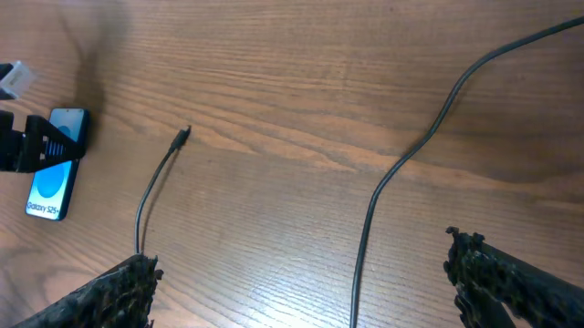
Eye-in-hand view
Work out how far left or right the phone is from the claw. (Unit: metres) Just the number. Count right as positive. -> -0.319
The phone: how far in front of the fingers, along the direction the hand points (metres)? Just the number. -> 0.275
